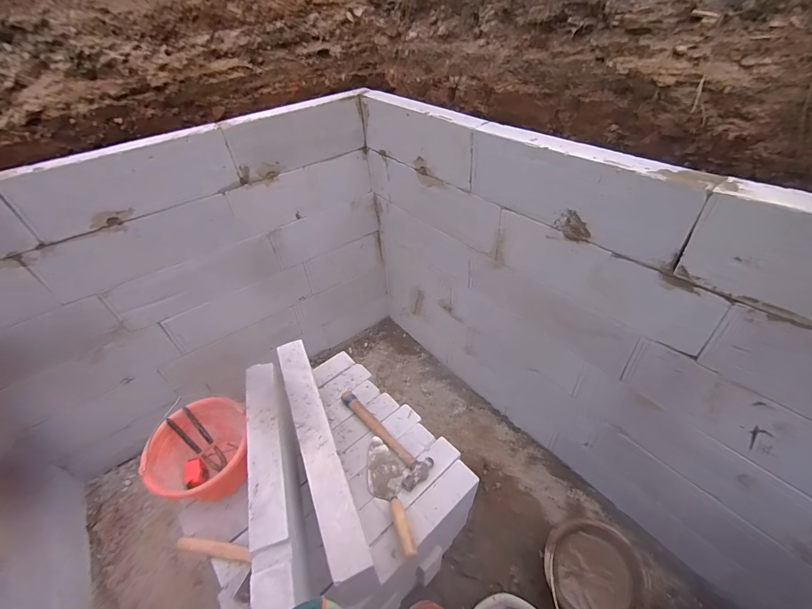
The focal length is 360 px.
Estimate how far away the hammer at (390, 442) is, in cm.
101.5
